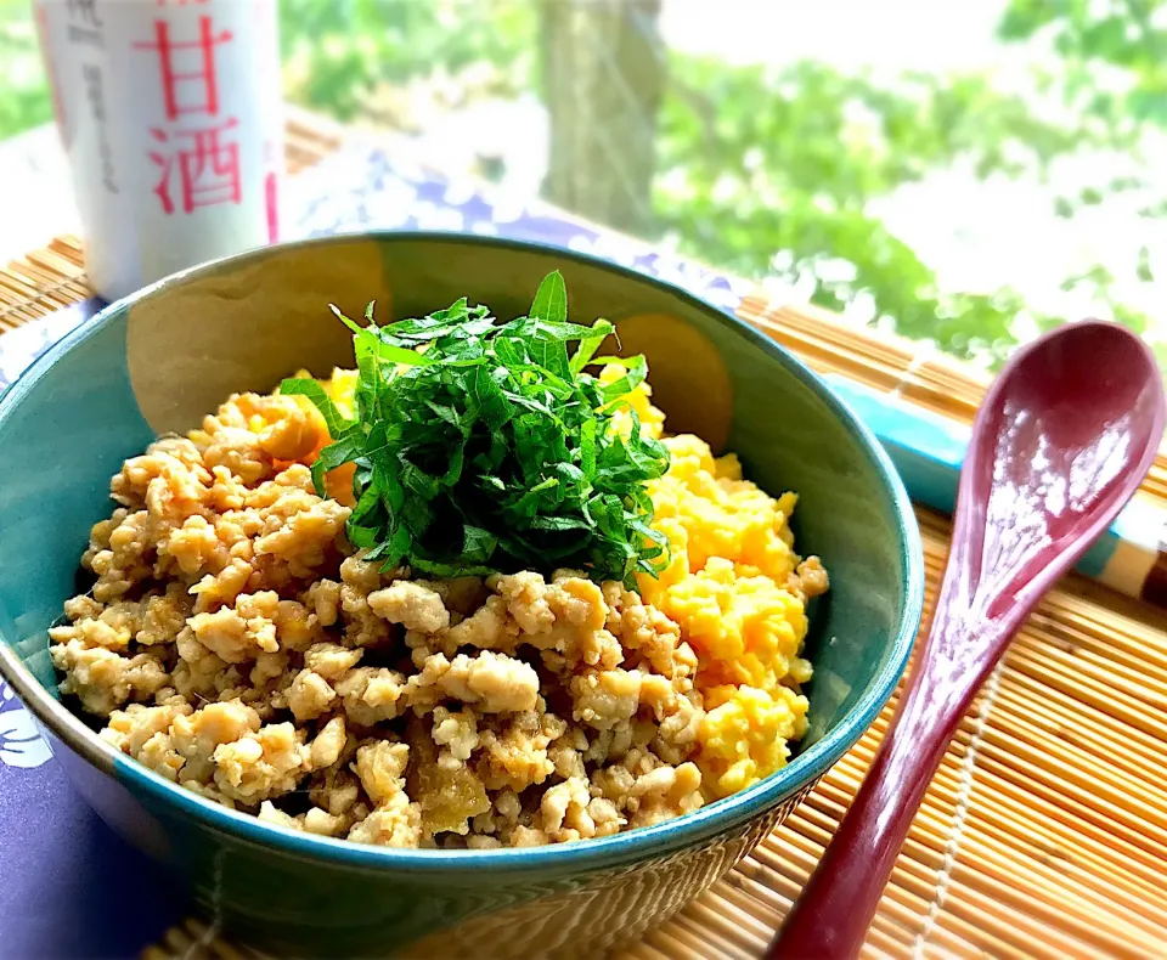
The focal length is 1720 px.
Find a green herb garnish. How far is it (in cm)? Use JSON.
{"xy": [491, 446], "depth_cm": 25.8}
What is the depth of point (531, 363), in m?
0.27
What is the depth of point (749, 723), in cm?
25.3
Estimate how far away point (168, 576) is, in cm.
26.3
